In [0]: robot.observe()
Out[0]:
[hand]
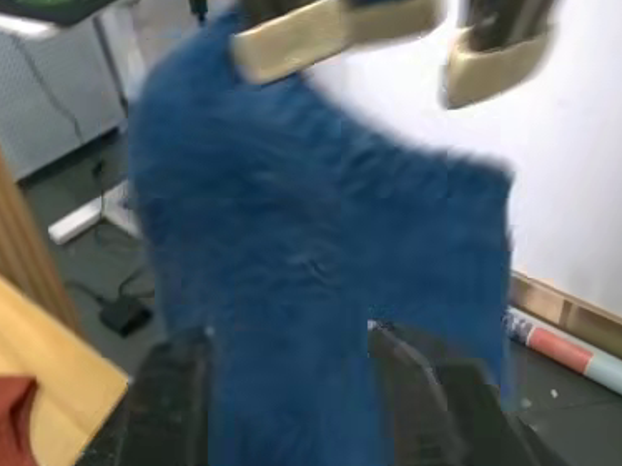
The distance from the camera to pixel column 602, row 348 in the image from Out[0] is 105.1 cm.
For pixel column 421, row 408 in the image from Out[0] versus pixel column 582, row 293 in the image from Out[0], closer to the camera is pixel column 421, row 408 in the image from Out[0].
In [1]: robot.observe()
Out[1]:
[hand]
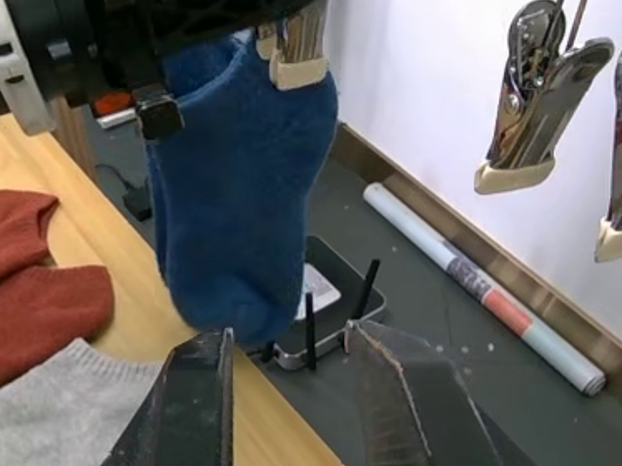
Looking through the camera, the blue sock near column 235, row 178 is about 30.1 cm away.
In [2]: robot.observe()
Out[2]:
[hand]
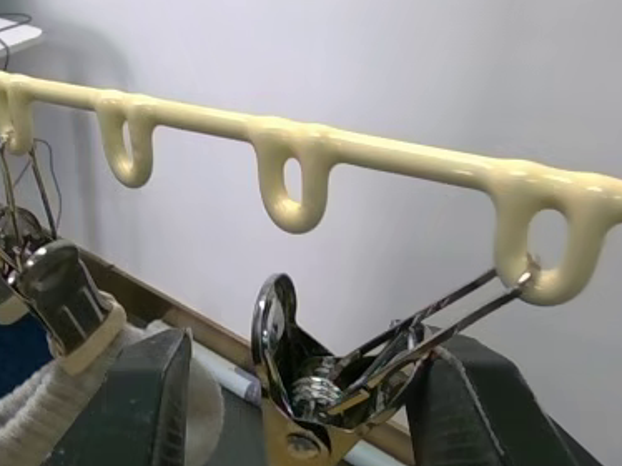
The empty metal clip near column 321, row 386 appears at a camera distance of 9.7 cm.
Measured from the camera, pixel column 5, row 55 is 97.2 cm away.
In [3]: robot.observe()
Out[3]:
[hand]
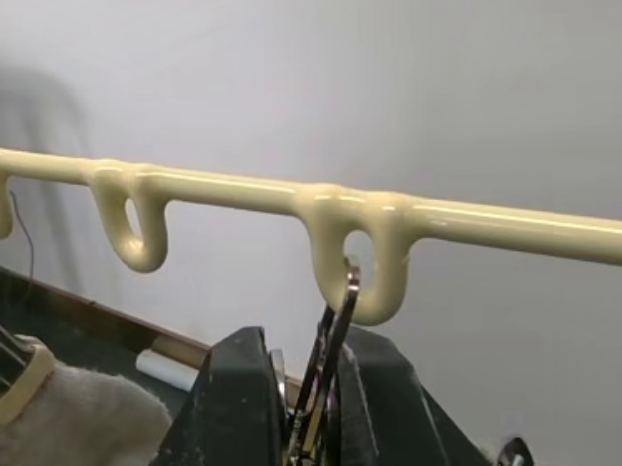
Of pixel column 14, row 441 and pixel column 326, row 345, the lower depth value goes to pixel column 326, row 345.
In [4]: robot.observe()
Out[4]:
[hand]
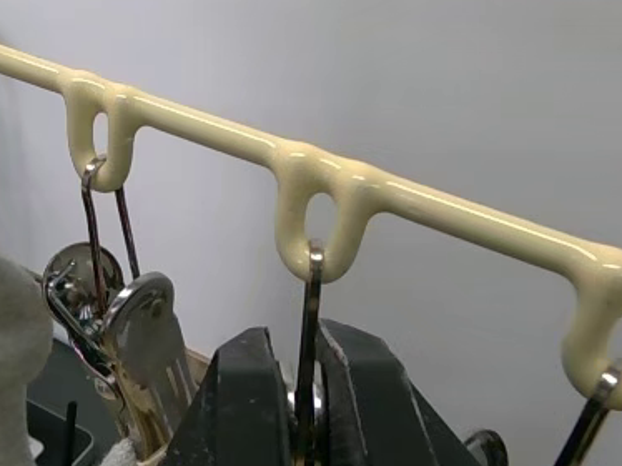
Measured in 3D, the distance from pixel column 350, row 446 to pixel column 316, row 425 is 1.5 cm.
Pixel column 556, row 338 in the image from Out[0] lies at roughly 106.7 cm from the camera.
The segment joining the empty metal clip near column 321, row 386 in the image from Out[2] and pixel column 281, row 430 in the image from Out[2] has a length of 1.3 cm.
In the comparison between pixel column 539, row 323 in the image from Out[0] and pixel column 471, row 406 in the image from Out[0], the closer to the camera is pixel column 471, row 406 in the image from Out[0].
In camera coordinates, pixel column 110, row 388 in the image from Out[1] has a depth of 33.3 cm.
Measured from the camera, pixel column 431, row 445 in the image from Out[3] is 7.1 cm away.
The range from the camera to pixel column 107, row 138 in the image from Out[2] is 12.1 cm.
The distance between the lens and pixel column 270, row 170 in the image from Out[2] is 10.6 cm.
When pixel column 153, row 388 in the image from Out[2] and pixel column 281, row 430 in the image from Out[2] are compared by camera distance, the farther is pixel column 281, row 430 in the image from Out[2].
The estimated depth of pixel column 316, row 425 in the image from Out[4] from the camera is 8.8 cm.
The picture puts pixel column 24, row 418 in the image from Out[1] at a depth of 31.7 cm.
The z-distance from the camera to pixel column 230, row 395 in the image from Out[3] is 7.5 cm.
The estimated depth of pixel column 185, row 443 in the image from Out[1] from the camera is 6.7 cm.
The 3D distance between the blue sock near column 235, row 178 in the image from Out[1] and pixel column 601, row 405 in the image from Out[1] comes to 99.5 cm.
